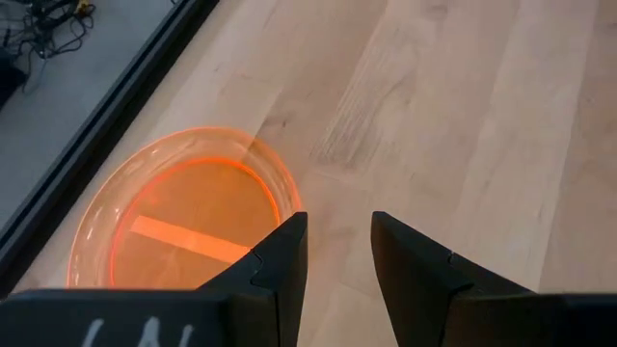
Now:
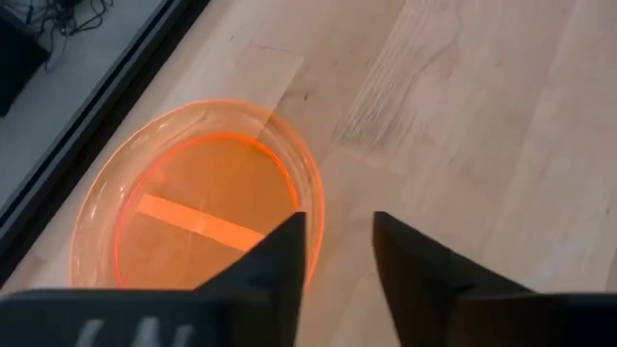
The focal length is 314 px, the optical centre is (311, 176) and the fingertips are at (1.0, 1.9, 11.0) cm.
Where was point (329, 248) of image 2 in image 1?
[311, 258]
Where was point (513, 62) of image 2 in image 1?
[461, 91]
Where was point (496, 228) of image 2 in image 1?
[450, 233]
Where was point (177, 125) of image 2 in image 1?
[168, 151]
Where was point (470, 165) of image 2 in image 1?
[428, 179]
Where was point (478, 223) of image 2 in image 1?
[436, 229]
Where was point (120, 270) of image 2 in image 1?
[115, 284]
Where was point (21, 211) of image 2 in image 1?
[21, 233]
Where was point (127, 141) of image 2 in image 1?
[120, 167]
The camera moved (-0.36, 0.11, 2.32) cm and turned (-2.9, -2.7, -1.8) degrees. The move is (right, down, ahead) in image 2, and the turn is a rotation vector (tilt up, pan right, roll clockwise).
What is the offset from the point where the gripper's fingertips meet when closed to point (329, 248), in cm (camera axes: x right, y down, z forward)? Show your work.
In image 1: (311, 258)
Lens distortion: small
Without the rotation = (311, 258) rotated by (2.9, 2.7, 1.8) degrees = (323, 241)
Disparity in y = 241 − 248 = -7 px, too small to triangulate
Estimated depth ≈ 16.6 cm
Right of the camera = (x − centre x) × depth / focal length = (329 − 311) × 16.6 / 314 = 1.0 cm
Down from the camera = (y − centre y) × depth / focal length = (248 − 176) × 16.6 / 314 = 3.8 cm
From the fingertips = (right, down, depth) − fingertips = (1.0, 3.8, 16.6) − (1.0, 1.9, 11.0) = (0.0, 1.9, 5.6) cm
Between the fingers? no
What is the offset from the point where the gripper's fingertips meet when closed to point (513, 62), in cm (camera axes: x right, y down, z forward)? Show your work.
In image 1: (461, 91)
Lens distortion: small
Without the rotation = (461, 91) rotated by (2.9, 2.7, 1.8) degrees = (485, 77)
Disparity in x = 485 − 513 = -28 px
Pixels from centre = 485 − 311 = 174 px
Depth = (focal length × move right − pixels from centre × move ahead) / disparity = (314 × (-0.36) − 174 × 2.32) / (-28) = (-113.04 − 403.68) / (-28) = -516.72 / (-28) = 18.5 cm
Right of the camera ≈ 12.1 cm
Down from the camera ≈ -6.8 cm
From the fingertips = (right, down, depth) − fingertips = (12.1, -6.8, 18.5) − (1.0, 1.9, 11.0) = (11.1, -8.7, 7.5) cm
Between the fingers? no
